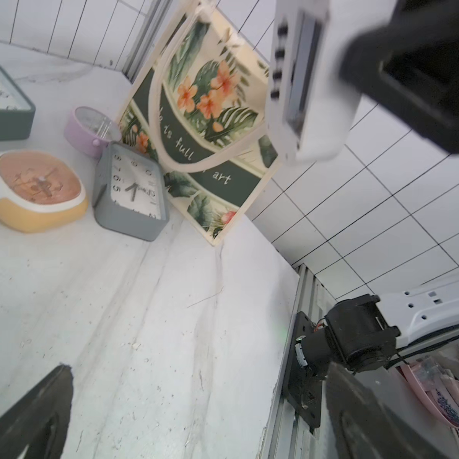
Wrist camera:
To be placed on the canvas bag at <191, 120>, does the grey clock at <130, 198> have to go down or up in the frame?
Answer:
Up.
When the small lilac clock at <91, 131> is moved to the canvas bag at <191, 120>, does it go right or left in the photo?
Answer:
Right.
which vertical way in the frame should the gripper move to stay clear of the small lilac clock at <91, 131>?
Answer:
Down.
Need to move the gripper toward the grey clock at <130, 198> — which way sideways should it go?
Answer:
Left.
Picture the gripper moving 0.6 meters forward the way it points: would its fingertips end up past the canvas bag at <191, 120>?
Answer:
Yes.
